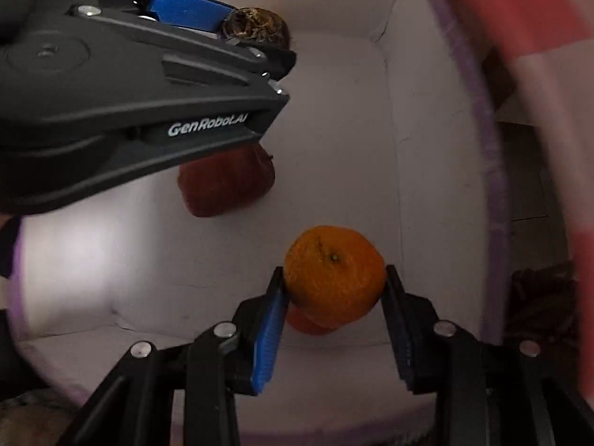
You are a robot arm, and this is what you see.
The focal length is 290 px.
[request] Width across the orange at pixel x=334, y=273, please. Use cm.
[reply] That'd be about 3.7 cm.
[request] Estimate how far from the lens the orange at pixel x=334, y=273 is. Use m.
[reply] 0.097 m.
